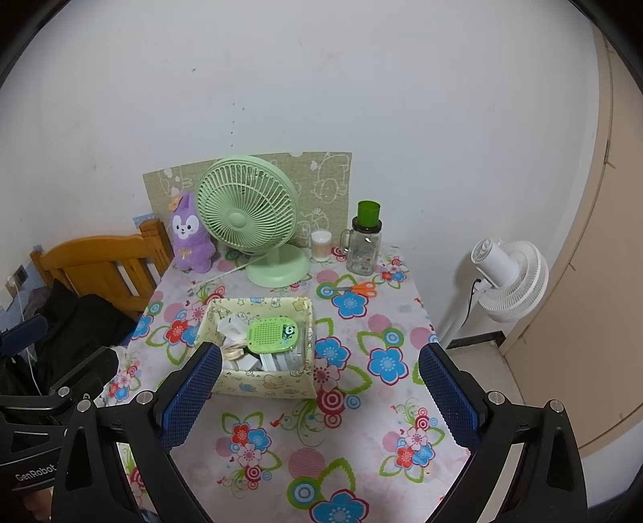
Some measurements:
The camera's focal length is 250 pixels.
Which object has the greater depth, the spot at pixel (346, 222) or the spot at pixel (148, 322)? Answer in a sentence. It's the spot at pixel (346, 222).
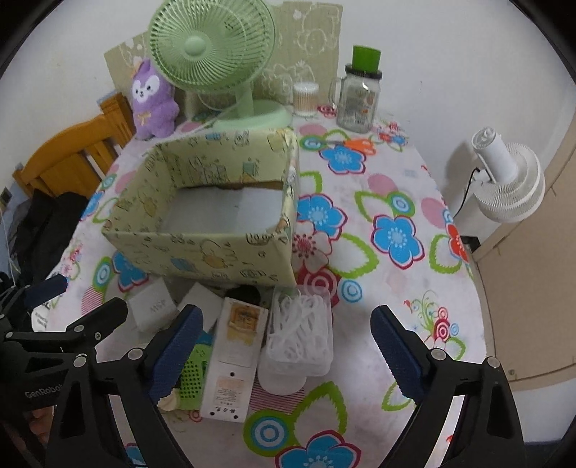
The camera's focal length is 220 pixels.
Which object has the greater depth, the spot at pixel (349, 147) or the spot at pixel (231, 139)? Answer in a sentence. It's the spot at pixel (349, 147).
